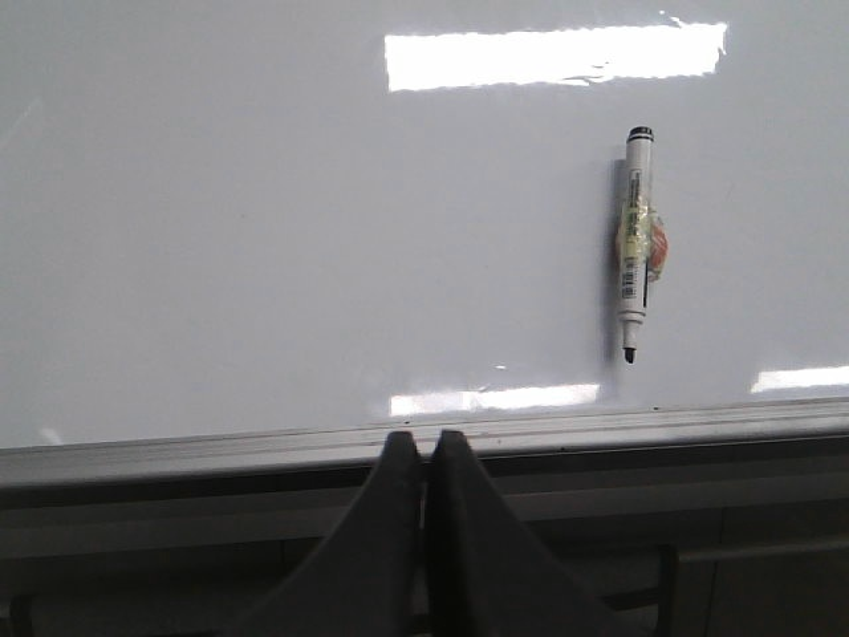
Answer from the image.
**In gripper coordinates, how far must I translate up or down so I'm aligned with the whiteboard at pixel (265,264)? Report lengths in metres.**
down: 0.039 m

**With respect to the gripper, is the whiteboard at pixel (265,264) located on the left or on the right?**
left

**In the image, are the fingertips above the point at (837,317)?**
no

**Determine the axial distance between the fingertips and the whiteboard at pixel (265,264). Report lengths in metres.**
0.241 m

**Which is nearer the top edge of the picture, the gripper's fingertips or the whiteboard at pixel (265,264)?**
the whiteboard at pixel (265,264)

